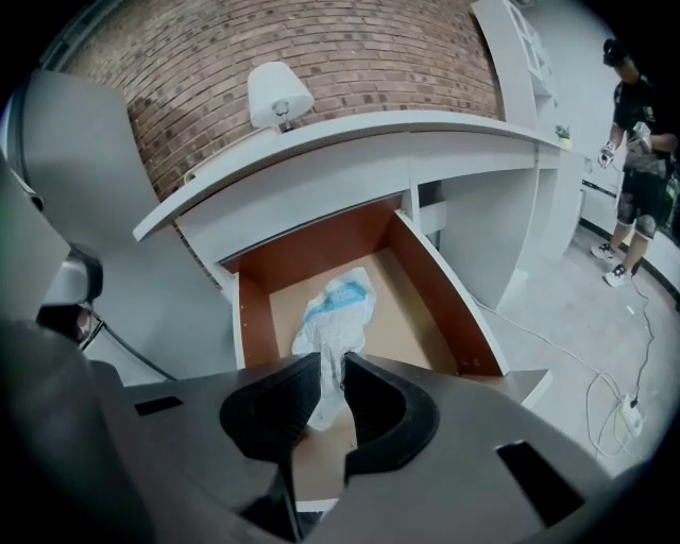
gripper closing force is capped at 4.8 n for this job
- How far is pixel (375, 281) located from the open brown-lined drawer at (425, 277)?
- 9.4 centimeters.
- Does pixel (228, 167) appear deeper in the image than pixel (468, 216)? Return a boolean.
- False
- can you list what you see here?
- there's a white desk with an open drawer, a crumpled white and blue item, a lamp, a brick wall, a small plant, some cables on the floor and a person standing on the right.
- In this photo, does the open brown-lined drawer at (425, 277) lie less than 40 centimeters from the point the shot was taken from? Return a boolean.
- True
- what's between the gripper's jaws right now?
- it's gripping a crumpled white item with a blue patch on it, maybe a cloth or a plastic packet.
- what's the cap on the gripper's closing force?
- it's capped at 4.8 n.
- Q: distance between pixel (228, 167) and pixel (468, 216)?
- 84.6 centimeters.
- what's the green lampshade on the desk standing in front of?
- the lampshade is actually white, not green, and it's in front of a brick wall.
